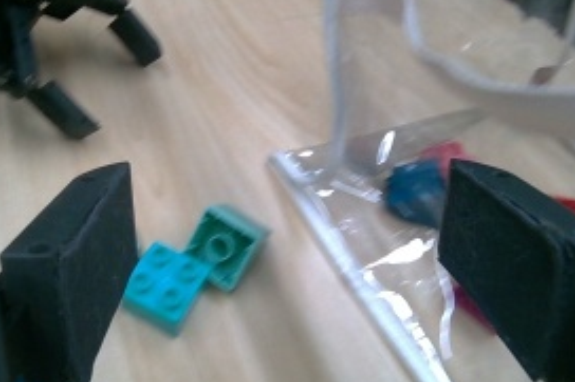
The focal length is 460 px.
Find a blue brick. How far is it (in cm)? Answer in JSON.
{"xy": [168, 277], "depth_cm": 21.7}
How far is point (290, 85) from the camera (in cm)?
36.4
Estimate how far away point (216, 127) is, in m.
0.318
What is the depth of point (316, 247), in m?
0.264
